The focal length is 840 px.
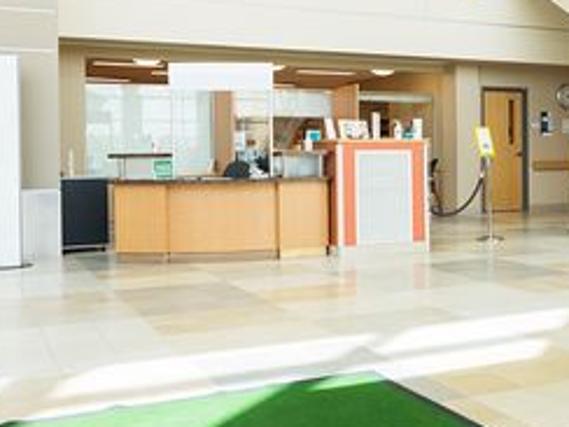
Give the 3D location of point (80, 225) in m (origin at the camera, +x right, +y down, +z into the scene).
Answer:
(-2.45, 0.13, 10.69)

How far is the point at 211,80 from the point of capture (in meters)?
9.63

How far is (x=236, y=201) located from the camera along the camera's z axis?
9.46 m

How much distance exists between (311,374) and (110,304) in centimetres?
276

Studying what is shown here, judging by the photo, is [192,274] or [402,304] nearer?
[402,304]

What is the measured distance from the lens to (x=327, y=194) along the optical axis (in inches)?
385

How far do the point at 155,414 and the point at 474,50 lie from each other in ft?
36.0

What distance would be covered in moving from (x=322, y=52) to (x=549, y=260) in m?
5.63

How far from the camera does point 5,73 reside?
9.13 metres

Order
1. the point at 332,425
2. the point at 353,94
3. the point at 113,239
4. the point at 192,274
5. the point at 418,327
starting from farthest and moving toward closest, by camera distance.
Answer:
the point at 353,94 → the point at 113,239 → the point at 192,274 → the point at 418,327 → the point at 332,425

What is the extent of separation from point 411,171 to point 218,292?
3.43 m

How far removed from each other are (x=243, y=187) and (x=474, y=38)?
6.09 meters

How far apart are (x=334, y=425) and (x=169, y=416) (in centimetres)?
77

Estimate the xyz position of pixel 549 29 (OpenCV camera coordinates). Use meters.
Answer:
(4.61, -3.20, 14.11)

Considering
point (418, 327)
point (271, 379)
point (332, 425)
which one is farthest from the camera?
point (418, 327)

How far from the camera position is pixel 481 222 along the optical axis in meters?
13.3

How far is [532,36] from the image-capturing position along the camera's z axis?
46.0ft

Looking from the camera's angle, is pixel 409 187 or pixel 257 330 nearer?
pixel 257 330

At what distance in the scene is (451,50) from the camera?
44.3 feet

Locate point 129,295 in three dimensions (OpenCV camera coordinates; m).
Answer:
(-1.28, 0.68, 7.33)

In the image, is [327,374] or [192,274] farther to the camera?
[192,274]

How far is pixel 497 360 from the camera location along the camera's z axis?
4683 mm

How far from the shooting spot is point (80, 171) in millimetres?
12784
